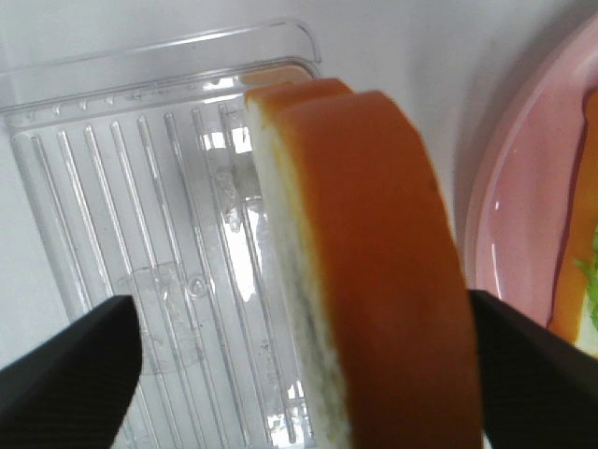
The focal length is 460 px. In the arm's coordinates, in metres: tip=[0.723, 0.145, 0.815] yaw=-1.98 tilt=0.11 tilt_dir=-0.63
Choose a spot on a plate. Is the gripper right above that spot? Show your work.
Plate: at (521, 186)
Spot straight below the gripper: (289, 227)
Offset right in the picture ≈ 0.097 m
Offset up in the picture ≈ 0.021 m
Picture right, in the arm's axes = (cos(yaw), sin(yaw)) = (cos(-1.98), sin(-1.98)) = (-0.398, -0.917)
Picture up, in the arm's axes = (-sin(yaw), cos(yaw)) = (0.917, -0.398)
Move = offset right × picture right + offset up × picture up = 0.097 × (-0.398, -0.917) + 0.021 × (0.917, -0.398) = (-0.019, -0.097) m
Target = tip + move = (0.723, 0.145) + (-0.019, -0.097) = (0.704, 0.048) m
Distance to move = √((-0.019)² + (-0.097)²) = 0.099 m
Lined up (within 0.02 m)? 0.099 ≥ 0.02, so no
